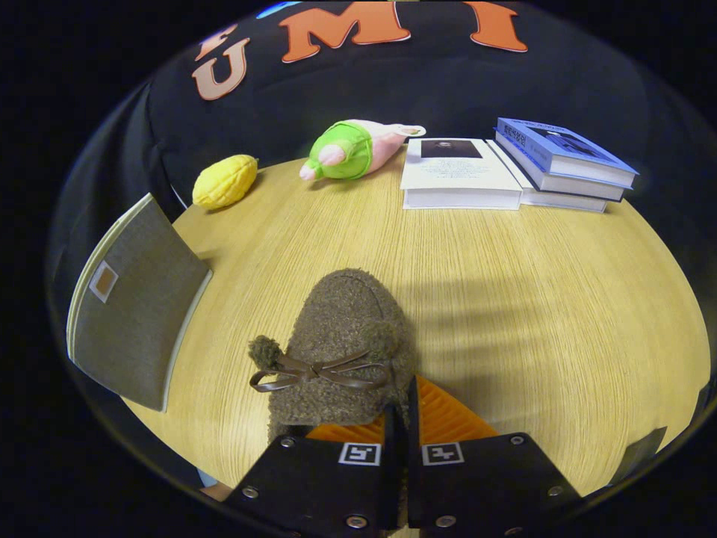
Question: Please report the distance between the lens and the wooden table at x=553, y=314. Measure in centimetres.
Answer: 17.6

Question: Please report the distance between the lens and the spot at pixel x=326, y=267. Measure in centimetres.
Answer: 28.7

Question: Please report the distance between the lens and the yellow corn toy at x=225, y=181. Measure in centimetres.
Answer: 47.0

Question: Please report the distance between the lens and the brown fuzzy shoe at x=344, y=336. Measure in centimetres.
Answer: 13.8

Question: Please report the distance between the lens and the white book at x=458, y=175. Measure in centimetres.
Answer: 30.6

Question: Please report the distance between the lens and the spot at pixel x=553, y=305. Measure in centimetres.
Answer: 18.2

